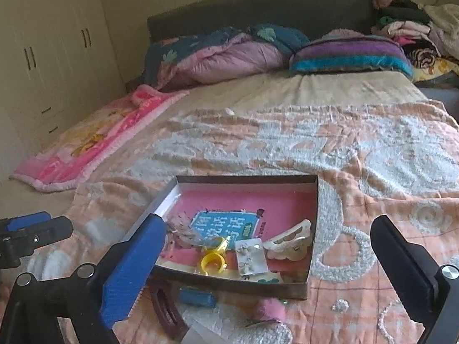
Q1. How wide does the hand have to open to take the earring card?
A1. Roughly 1.6 in

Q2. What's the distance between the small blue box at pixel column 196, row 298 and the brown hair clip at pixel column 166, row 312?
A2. Roughly 2.2 in

